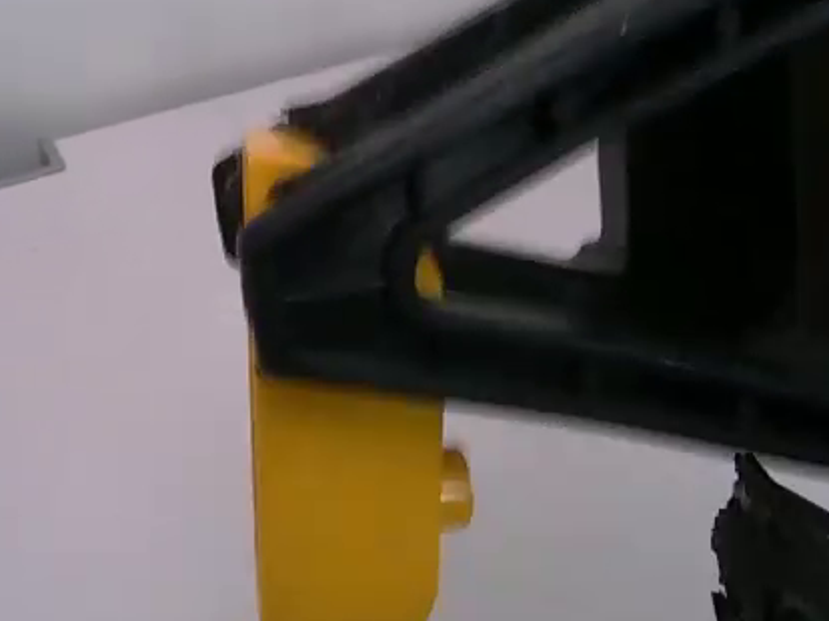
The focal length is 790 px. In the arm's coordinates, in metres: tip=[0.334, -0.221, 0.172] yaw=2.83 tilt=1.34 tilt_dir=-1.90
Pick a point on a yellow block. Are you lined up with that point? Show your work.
Yellow block: pixel (349, 551)
Where the gripper would land if lowered straight down: (331, 519)
Error right in the image ≈ 0.002 m
Error up in the image ≈ -0.006 m
Image right, in the arm's axes = (cos(yaw), sin(yaw)) = (cos(2.83), sin(2.83)) = (-0.952, 0.307)
Image up, in the arm's axes = (-sin(yaw), cos(yaw)) = (-0.307, -0.952)
Move = error right * image right + error up * image up = 0.002 * (-0.952, 0.307) + (-0.006) * (-0.307, -0.952) = (0.000, 0.006) m
Goal = tip + move = (0.334, -0.221) + (0.000, 0.006) = (0.334, -0.215) m
Length of the move = sqrt(0.000^2 + 0.006^2) = 0.006 m
Lined up (within 0.02 m)? 0.006 < 0.02, so yes
